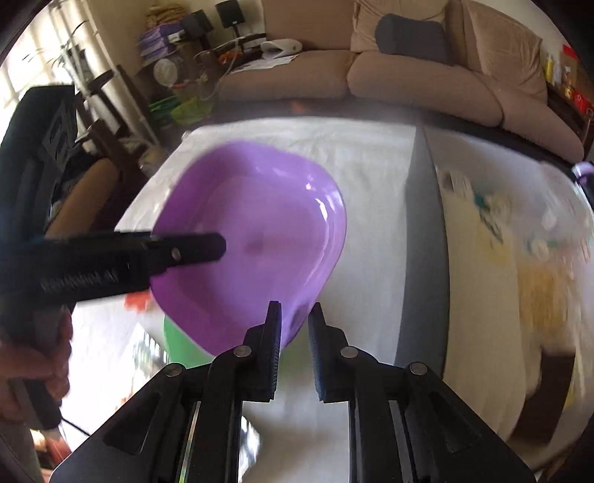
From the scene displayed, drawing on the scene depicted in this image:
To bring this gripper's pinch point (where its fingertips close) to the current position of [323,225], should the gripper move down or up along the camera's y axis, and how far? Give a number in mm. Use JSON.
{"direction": "up", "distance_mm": 50}

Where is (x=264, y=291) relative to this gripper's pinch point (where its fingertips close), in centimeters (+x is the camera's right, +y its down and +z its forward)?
(-1.9, -0.8, 1.6)

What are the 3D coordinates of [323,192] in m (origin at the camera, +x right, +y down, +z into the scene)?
(0.019, -0.034, 0.139)

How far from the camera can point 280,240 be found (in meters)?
0.149

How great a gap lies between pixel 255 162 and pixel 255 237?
0.057 metres

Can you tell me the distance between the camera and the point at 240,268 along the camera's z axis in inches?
6.01

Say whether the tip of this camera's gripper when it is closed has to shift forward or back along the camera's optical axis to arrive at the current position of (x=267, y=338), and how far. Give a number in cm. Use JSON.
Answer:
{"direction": "back", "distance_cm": 4.4}

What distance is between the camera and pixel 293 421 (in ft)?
0.557

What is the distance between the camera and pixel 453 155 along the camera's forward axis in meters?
0.208

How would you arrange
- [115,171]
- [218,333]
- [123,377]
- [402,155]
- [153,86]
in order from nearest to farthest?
[218,333], [123,377], [402,155], [115,171], [153,86]

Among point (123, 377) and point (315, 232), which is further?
point (123, 377)

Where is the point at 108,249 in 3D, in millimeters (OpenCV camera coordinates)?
(-72, 1, 69)

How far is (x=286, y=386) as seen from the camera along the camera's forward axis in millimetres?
190

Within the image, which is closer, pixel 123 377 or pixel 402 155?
pixel 123 377

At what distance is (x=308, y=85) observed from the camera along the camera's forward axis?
2.386 feet

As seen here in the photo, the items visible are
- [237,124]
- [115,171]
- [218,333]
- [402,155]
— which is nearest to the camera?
[218,333]

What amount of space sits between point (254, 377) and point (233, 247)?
0.105m

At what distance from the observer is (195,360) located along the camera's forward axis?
0.216 m

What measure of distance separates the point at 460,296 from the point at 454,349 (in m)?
0.043

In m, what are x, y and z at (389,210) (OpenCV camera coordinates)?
(0.125, -0.047, 0.273)

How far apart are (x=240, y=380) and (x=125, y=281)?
2.37 inches

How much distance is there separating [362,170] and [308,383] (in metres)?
0.290

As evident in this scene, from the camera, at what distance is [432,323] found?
0.109 m

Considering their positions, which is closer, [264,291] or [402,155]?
[264,291]

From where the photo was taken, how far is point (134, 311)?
0.267m

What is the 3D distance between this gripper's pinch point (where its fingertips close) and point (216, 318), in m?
0.055

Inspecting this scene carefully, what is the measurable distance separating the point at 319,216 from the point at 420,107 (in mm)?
829
